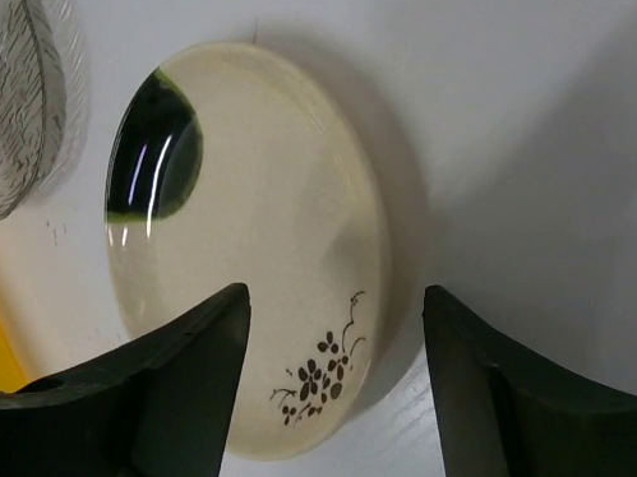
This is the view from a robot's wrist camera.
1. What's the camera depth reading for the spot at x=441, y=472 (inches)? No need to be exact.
6
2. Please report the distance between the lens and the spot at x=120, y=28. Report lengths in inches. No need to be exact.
9
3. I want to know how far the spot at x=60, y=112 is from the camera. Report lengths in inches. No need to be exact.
11
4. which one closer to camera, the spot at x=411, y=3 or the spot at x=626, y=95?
spot at x=626, y=95
